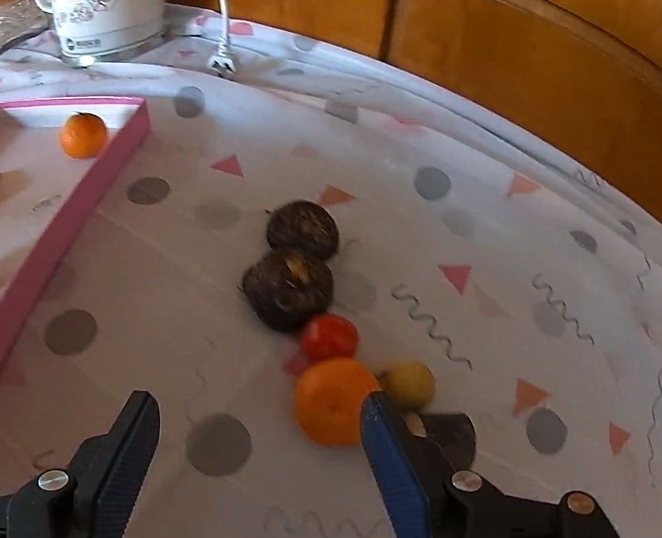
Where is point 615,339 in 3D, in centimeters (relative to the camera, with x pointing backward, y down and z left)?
(-26.6, 5.0, -22.5)

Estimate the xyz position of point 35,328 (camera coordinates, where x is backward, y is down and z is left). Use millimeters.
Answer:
(-192, 33, 166)

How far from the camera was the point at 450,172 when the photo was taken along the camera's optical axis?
1.084 feet

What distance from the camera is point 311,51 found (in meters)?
0.438

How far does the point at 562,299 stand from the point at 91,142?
38.3 centimetres

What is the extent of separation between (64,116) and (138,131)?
9.4cm

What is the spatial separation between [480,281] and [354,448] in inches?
6.00

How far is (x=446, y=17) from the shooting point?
1.210ft

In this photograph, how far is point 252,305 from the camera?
0.740ft

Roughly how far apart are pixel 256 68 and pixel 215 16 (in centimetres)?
13.1

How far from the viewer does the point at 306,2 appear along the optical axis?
428 mm

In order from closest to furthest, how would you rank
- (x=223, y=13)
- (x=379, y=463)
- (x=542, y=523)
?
(x=542, y=523)
(x=379, y=463)
(x=223, y=13)

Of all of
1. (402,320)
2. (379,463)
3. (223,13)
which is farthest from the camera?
(223,13)

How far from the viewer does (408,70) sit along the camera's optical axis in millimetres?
432

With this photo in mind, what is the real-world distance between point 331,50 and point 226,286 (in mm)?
330

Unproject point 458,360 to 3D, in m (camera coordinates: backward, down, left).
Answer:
(-0.239, 0.054, -0.078)

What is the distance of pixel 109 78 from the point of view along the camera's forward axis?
353 mm

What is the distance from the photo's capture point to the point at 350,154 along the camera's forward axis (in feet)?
1.107

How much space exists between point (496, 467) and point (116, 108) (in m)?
0.386

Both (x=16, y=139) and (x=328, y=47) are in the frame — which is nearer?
(x=16, y=139)

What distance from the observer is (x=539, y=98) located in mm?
372

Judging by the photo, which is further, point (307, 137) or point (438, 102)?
point (438, 102)

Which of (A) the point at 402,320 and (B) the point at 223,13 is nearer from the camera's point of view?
(A) the point at 402,320
